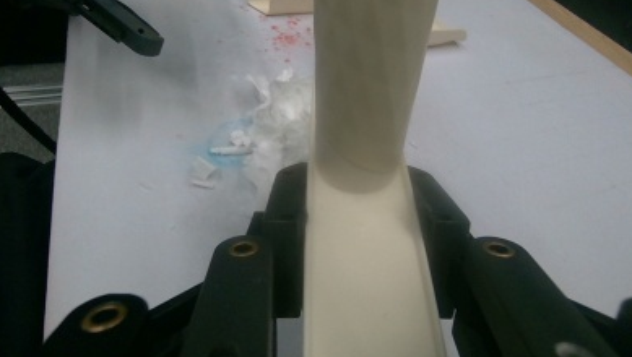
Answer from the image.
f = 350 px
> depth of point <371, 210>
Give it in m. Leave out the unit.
0.089
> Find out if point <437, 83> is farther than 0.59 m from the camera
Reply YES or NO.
NO
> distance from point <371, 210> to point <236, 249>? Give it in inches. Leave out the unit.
1.4
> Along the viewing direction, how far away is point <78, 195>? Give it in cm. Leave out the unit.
18.7
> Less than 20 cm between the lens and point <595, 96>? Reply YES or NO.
NO
